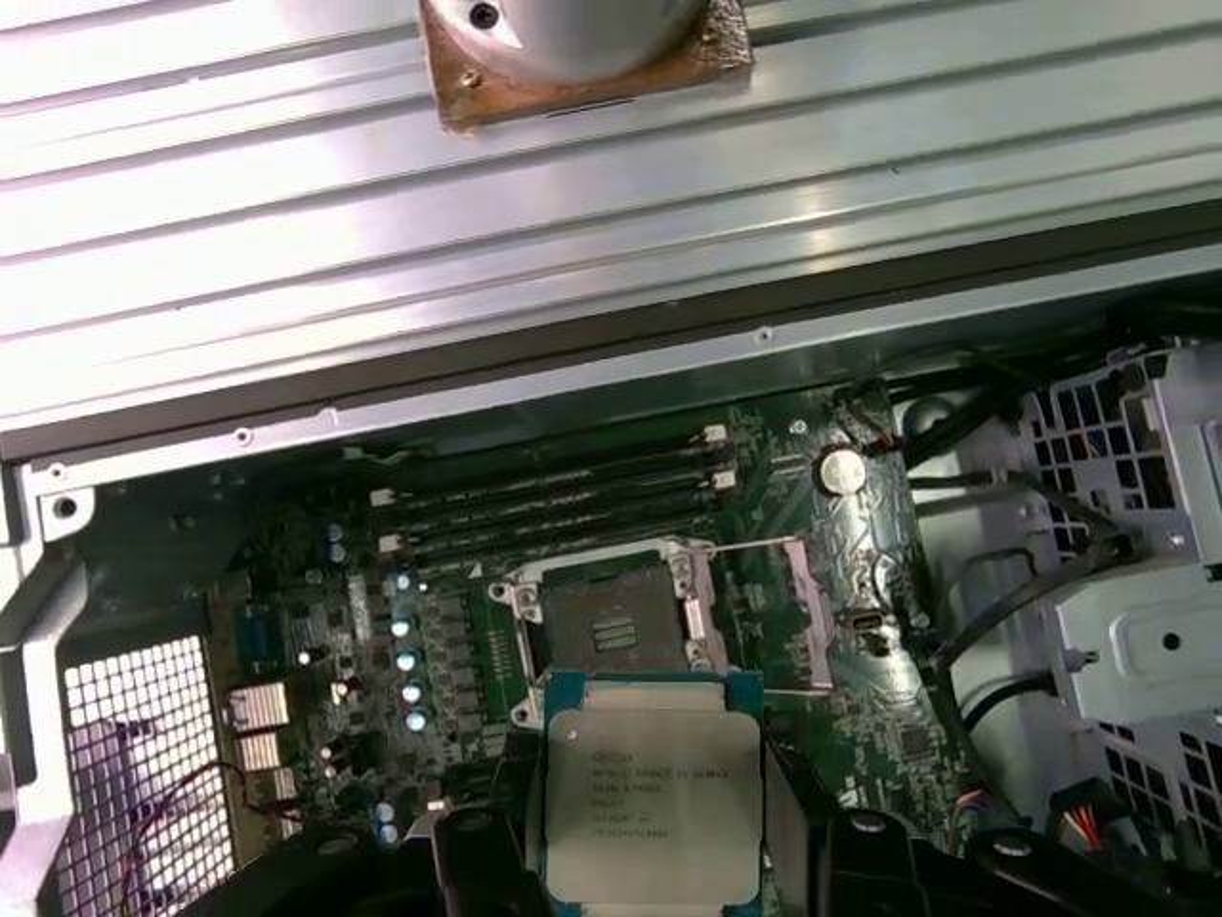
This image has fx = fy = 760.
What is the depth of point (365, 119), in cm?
37.8
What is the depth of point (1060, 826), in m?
0.30
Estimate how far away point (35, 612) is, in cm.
20.6
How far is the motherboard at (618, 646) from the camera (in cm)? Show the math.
Physical size ≈ 30.2 cm
Opposite edges: (228, 693), (931, 609)
Size in pixels = √((931 - 228)² + (693 - 609)²) = 708 px
Depth = focal length × physical size / size in pixels = 760 × 30.2 / 708 = 32.4 cm
